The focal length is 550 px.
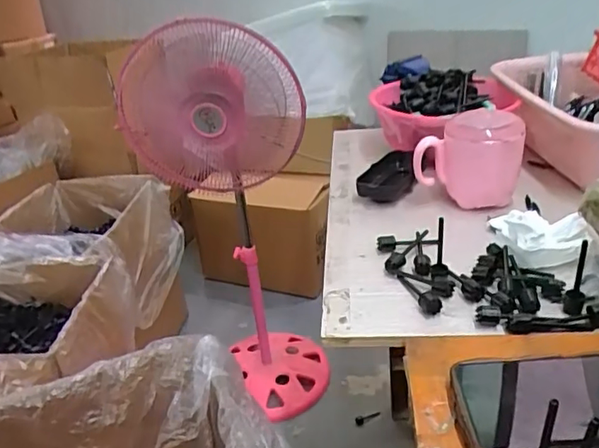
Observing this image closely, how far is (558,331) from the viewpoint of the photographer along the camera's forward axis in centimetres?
40.8

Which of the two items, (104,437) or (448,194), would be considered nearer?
(448,194)

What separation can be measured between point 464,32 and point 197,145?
0.993 meters

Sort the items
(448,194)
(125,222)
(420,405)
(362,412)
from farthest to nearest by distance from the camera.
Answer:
1. (125,222)
2. (362,412)
3. (448,194)
4. (420,405)

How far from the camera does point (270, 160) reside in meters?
1.101

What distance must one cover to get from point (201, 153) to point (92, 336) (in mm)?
389

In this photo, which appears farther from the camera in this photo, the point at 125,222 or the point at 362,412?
the point at 125,222

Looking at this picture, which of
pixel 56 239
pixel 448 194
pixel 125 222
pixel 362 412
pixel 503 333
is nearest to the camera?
pixel 503 333

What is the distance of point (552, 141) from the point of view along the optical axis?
0.666 meters

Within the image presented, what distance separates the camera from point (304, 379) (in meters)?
1.350

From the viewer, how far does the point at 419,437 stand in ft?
1.108

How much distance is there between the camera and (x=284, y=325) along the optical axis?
5.568 feet

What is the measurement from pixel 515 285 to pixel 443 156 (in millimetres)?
194

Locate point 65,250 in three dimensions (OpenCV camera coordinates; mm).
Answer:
(-476, 54, 1120)

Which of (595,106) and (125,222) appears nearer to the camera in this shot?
(595,106)

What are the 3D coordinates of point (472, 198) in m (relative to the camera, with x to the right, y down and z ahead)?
(0.186, -0.028, 0.585)

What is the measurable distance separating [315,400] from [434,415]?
1002mm

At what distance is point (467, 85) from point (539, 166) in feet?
0.442

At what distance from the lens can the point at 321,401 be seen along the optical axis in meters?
1.313

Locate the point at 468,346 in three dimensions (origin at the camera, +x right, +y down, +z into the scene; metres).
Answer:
(0.124, 0.090, 0.400)

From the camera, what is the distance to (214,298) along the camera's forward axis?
1827 millimetres

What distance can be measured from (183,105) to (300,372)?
2.373 ft

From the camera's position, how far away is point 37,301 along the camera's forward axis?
1129 millimetres
